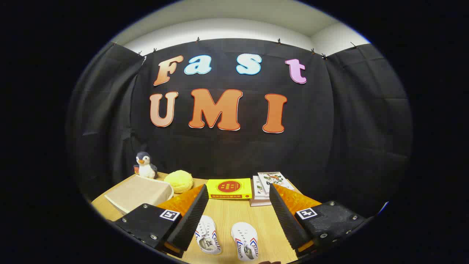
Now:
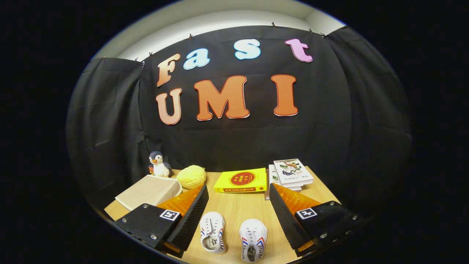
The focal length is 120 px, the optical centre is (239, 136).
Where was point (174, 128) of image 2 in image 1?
[164, 130]
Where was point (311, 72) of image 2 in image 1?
[302, 93]
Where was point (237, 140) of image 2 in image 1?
[224, 150]
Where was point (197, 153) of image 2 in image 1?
[182, 159]
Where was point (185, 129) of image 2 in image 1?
[174, 134]
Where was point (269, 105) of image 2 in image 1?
[259, 121]
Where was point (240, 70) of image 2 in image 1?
[238, 84]
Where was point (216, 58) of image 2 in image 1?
[217, 68]
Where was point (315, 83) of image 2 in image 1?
[304, 105]
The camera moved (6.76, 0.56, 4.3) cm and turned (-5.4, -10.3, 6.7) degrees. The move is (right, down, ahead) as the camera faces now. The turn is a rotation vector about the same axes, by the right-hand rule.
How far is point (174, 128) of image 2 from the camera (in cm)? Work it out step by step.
Same point in image 1: (164, 130)
Lens distortion: too large to triangulate
Depth ≈ 84.9 cm
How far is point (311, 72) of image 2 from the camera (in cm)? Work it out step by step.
Same point in image 1: (302, 93)
Lens distortion: too large to triangulate
Depth ≈ 58.3 cm
